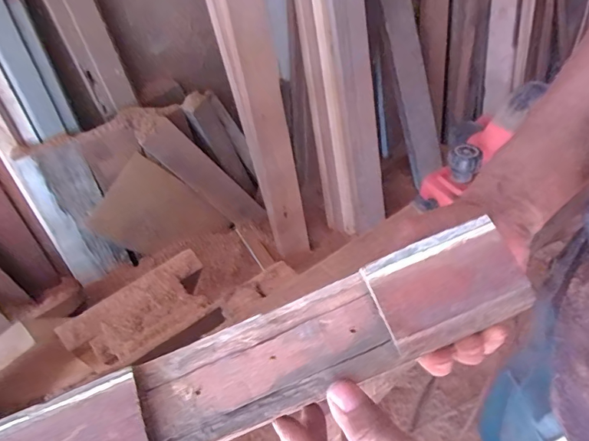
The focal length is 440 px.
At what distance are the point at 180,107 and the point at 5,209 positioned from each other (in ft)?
1.655

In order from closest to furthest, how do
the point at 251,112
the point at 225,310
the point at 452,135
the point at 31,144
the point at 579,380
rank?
the point at 579,380, the point at 225,310, the point at 31,144, the point at 251,112, the point at 452,135

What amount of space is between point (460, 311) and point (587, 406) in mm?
190

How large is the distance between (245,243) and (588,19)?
1689mm

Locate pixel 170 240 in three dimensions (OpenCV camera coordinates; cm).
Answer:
(-38.8, 6.1, 138.0)

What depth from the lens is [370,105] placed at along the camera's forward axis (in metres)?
1.365

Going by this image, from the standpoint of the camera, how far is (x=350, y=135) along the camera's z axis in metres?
1.351

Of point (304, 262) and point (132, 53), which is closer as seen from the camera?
point (132, 53)

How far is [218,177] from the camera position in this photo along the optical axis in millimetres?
1427

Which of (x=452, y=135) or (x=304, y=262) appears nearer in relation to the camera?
(x=304, y=262)

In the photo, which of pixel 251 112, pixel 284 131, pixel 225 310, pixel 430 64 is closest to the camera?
pixel 225 310

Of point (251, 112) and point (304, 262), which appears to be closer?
point (251, 112)

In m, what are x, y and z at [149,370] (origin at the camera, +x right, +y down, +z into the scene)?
(-0.085, 0.088, 0.258)

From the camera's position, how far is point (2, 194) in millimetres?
1047

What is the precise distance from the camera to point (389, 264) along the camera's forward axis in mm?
255

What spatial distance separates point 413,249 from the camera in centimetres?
25.7

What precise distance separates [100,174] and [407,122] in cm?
100.7

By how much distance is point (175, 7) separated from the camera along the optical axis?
4.128ft

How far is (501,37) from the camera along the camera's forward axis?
174.7 cm

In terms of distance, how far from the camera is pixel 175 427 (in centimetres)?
24.5

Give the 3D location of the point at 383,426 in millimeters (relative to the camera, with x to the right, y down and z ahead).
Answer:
(44, 103, 219)

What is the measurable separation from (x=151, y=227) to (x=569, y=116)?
1.192 metres

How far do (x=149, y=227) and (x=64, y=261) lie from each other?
247mm
